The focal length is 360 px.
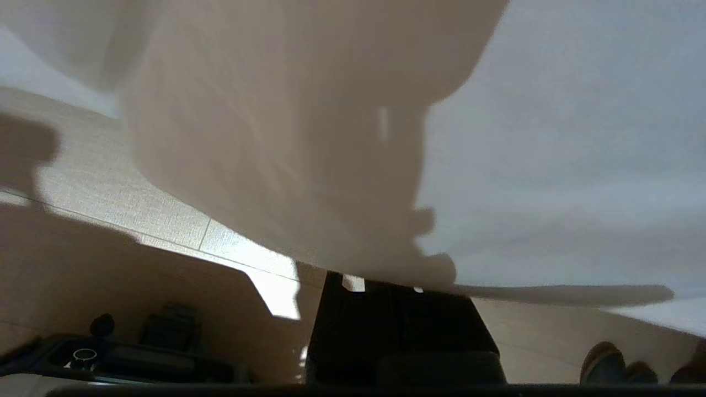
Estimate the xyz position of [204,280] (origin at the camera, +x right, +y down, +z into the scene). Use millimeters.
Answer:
(-274, 147, 648)

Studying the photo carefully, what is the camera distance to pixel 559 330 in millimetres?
829

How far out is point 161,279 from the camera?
24.92 inches

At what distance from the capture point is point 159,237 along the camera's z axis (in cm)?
62.1

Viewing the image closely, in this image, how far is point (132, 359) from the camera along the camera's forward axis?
0.425 metres

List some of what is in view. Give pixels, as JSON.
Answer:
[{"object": "fabric", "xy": [551, 138]}]

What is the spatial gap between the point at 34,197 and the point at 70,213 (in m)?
0.057

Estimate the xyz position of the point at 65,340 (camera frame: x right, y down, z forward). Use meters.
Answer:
(-0.348, 0.169, 0.424)

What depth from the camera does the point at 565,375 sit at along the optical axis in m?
0.848

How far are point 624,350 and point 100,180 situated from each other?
3.963 feet

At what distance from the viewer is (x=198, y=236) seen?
0.632m

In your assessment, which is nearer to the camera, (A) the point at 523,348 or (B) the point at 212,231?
(B) the point at 212,231

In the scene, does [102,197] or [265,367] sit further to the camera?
[265,367]

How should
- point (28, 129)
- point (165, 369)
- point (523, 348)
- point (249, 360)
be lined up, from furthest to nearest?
1. point (523, 348)
2. point (249, 360)
3. point (28, 129)
4. point (165, 369)

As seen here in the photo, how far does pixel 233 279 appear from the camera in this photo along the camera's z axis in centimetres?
65.8

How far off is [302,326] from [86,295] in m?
0.383

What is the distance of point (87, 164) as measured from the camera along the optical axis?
0.583 m

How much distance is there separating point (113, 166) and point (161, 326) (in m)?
0.284
